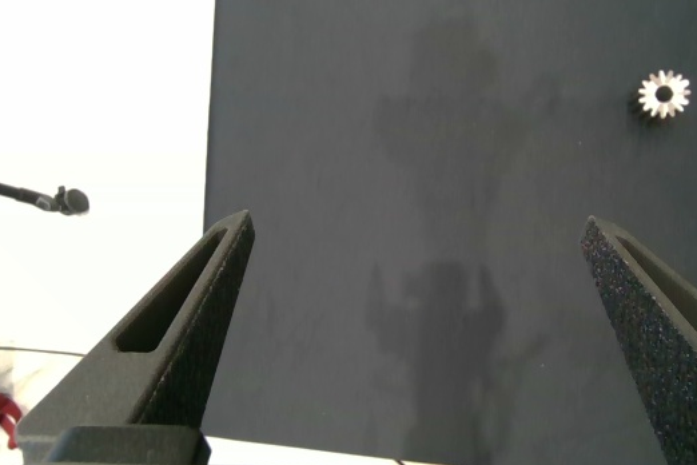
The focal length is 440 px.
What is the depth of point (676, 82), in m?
0.37
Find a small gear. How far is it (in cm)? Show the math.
Position in the image: (665, 92)
Opposite edges: (640, 94), (689, 94)
Size in the image = 689 - 640 = 49 px
True size ≈ 4.1 cm
Depth = focal length * true size / size in the image = 440 * 4.1 / 49 = 36.8 cm
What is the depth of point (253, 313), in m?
0.46
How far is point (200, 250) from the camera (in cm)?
10.3
